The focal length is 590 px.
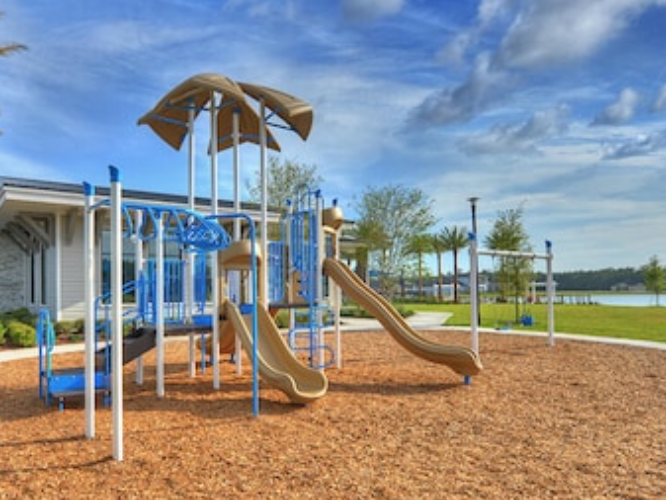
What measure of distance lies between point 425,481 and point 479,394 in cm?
415

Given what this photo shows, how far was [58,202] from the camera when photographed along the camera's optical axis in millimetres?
15702

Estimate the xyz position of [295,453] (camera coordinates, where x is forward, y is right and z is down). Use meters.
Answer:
(5.67, -0.38, 1.94)

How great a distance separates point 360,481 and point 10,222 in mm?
20121

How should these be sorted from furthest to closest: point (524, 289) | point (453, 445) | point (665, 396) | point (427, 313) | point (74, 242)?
1. point (524, 289)
2. point (427, 313)
3. point (74, 242)
4. point (665, 396)
5. point (453, 445)

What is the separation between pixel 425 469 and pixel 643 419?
354cm

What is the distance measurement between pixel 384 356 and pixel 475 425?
589 cm

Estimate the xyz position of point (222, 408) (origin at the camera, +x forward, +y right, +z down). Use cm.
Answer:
(767, -147, 207)

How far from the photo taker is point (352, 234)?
36774 millimetres

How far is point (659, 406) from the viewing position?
8179 mm

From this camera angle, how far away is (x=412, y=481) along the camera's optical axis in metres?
4.93

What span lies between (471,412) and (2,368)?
8.63m

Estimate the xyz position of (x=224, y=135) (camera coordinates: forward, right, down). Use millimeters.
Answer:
(10594, -2010, -2091)

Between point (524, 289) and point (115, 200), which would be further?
point (524, 289)

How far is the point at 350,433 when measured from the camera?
645 cm

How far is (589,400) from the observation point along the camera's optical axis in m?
8.49

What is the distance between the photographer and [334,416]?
23.9 ft

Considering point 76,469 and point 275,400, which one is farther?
point 275,400

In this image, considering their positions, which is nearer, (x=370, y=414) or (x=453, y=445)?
(x=453, y=445)

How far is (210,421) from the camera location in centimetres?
690

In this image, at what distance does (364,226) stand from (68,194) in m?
20.5

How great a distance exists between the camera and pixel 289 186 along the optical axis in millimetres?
26264

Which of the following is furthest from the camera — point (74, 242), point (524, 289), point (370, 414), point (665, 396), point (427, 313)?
point (524, 289)
